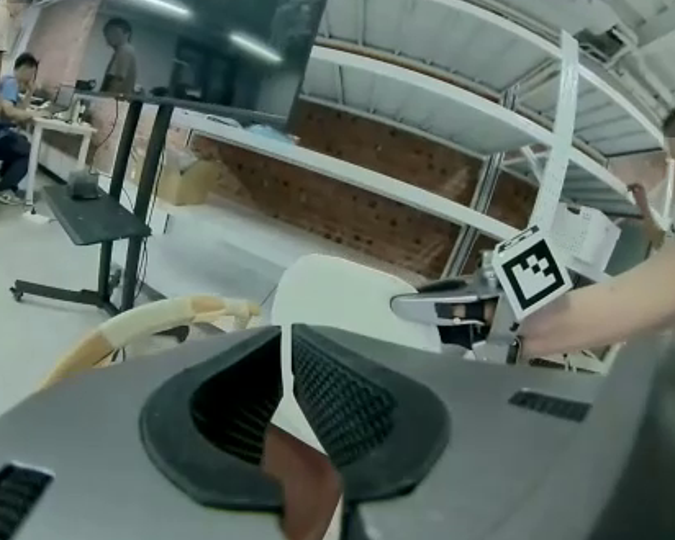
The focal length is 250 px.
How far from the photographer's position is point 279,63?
0.31m

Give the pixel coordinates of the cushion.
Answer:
(339, 292)

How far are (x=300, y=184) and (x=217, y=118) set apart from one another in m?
0.67

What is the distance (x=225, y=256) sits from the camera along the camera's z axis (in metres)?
1.66

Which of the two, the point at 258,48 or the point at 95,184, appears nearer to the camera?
the point at 258,48

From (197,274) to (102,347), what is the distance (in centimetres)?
124.4

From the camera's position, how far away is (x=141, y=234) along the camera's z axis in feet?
1.92

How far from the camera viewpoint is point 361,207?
151.5 centimetres

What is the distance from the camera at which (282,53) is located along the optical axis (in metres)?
0.30

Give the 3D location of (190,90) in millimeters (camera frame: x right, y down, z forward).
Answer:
(-301, -370, 367)

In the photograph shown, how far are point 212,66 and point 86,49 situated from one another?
0.98 m

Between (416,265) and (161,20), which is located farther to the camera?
(416,265)

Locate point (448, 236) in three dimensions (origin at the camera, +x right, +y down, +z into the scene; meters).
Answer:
(0.711, -0.192, 1.556)

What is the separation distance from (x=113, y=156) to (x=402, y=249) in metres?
2.53

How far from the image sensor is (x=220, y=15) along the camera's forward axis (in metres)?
0.30

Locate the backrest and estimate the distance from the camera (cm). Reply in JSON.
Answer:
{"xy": [149, 324], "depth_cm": 29.1}

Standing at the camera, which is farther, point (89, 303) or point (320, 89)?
point (320, 89)

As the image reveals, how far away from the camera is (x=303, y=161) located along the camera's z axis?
0.86 m

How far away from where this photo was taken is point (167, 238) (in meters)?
1.53
